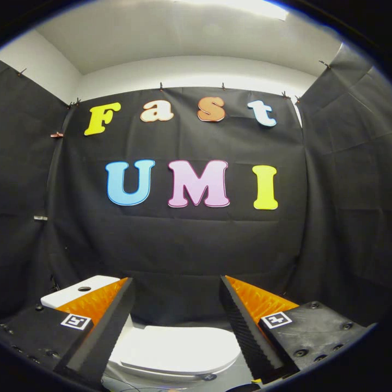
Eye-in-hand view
### Which has the larger distance to the camera, the white tank at 77,290 or pixel 318,255?
[A] the white tank at 77,290
[B] pixel 318,255
[B] pixel 318,255

### Tell me how far into the scene pixel 315,292 sits, measured from the camera.
[A] 732 millimeters
[B] 1522 millimeters
[C] 352 millimeters
[A] 732 millimeters

### Work out how far pixel 130,229 is from the camera's viewpoint.
[A] 479 millimeters
[B] 676 millimeters
[C] 954 millimeters
[D] 1345 millimeters
[C] 954 millimeters

### Let me check the distance from the white tank at 77,290 to pixel 315,292.
[A] 2166 millimeters
[B] 1206 millimeters
[B] 1206 millimeters

### What's the depth of pixel 147,144 in this frame?
[A] 2415 millimeters
[B] 1105 millimeters
[B] 1105 millimeters

### How far back from the lens is pixel 194,186?
[A] 1035 millimeters
[B] 1689 millimeters
[C] 634 millimeters
[D] 2758 millimeters
[A] 1035 millimeters

### Along the viewing direction, how far away is pixel 298,214?
[A] 649 millimeters
[B] 1013 millimeters
[C] 1582 millimeters
[B] 1013 millimeters

### Estimate how far pixel 147,144 lies from pixel 318,255 in the physical scene.
[A] 1352 millimeters
[B] 638 millimeters
[C] 1969 millimeters
[D] 929 millimeters
[A] 1352 millimeters

